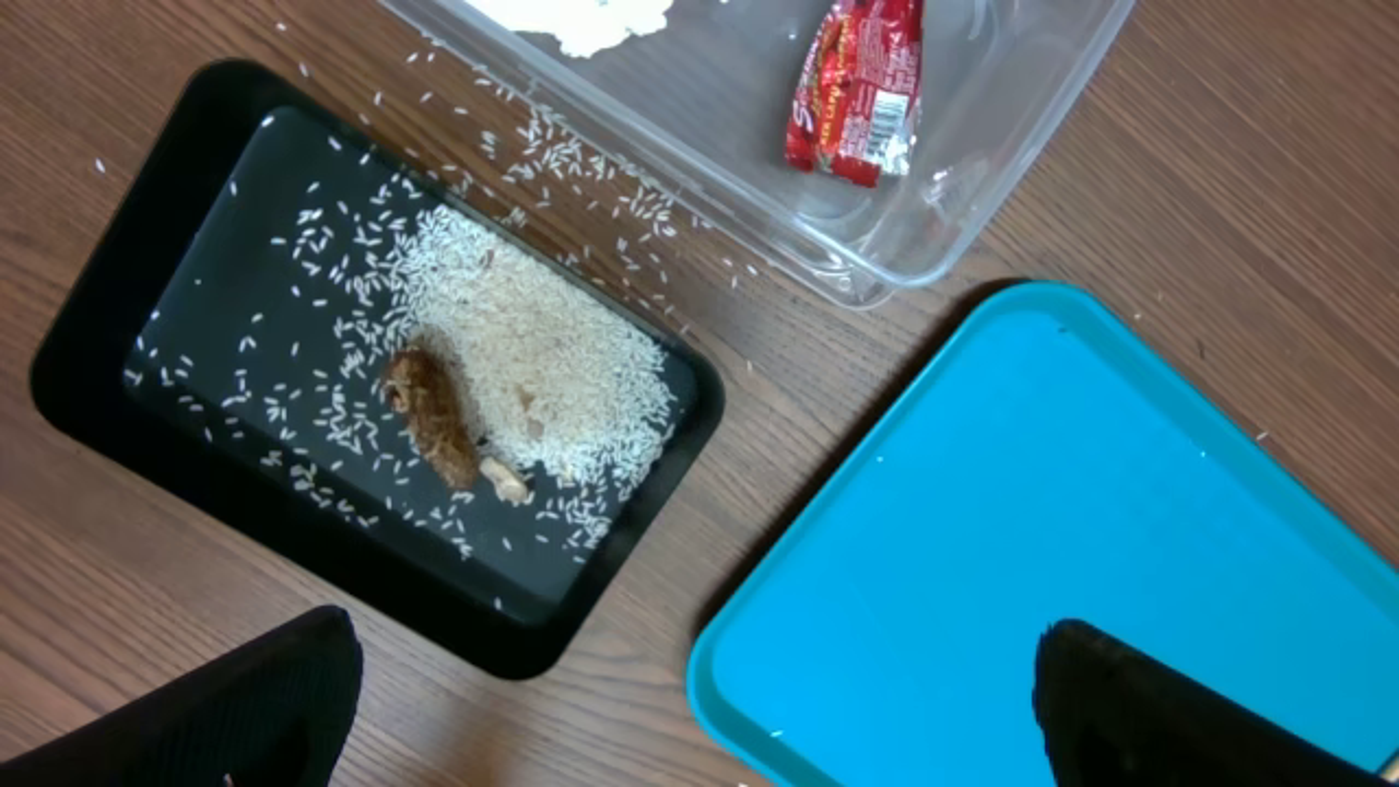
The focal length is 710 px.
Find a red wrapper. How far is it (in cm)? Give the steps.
Position in the image: (857, 90)
Edges: (802, 78), (916, 97)
Apparent size = sqrt((916 - 802)^2 + (97 - 78)^2) = 116 px
Actual size ≈ 5.4 cm
Distance from the camera = focal length * actual size / apparent size = 710 * 5.4 / 116 = 33.1 cm
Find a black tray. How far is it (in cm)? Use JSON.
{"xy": [186, 272], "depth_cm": 34.0}
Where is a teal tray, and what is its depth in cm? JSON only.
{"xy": [1052, 492], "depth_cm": 38.5}
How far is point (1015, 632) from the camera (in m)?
0.397
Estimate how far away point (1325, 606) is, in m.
0.406
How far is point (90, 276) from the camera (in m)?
0.324
